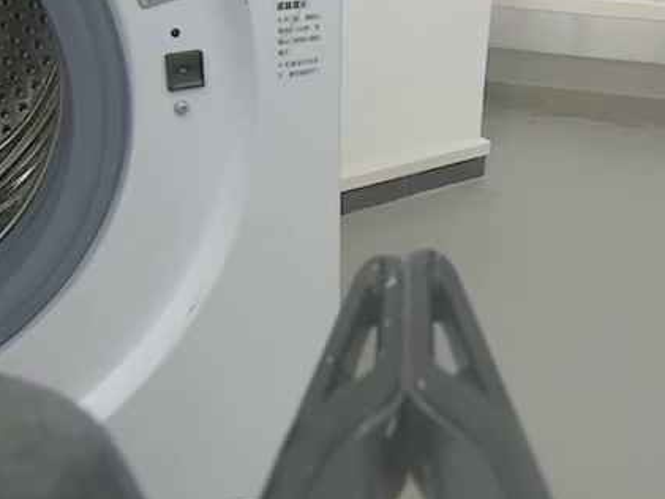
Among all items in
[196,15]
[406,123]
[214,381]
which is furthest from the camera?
[406,123]

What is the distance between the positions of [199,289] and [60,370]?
9.7 centimetres

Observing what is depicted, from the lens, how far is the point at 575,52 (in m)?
1.973

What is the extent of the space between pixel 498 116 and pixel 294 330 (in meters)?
1.273

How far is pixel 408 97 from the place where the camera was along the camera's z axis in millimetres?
1283

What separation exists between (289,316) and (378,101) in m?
0.756

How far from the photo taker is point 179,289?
0.524 metres

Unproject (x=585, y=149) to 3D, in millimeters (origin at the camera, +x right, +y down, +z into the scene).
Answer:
(521, -208, 1560)

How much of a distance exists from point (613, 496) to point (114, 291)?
571 millimetres

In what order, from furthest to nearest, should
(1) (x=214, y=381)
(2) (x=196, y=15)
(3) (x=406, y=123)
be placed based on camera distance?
(3) (x=406, y=123) → (1) (x=214, y=381) → (2) (x=196, y=15)

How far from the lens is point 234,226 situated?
508 mm

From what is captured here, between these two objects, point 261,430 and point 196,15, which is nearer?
point 196,15

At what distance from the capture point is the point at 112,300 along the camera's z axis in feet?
1.662

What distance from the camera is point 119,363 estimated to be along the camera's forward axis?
52.7 centimetres

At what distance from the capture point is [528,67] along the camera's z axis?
1885 mm

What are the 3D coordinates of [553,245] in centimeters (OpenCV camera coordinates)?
(35.8, -0.6, 123.4)

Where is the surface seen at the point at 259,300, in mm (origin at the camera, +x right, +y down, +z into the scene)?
(-49, 35, 543)

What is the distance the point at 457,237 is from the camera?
1.255m

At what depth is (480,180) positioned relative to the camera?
56.73 inches

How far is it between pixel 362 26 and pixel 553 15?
95.3 centimetres

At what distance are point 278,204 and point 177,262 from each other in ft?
0.245

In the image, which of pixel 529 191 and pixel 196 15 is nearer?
pixel 196 15
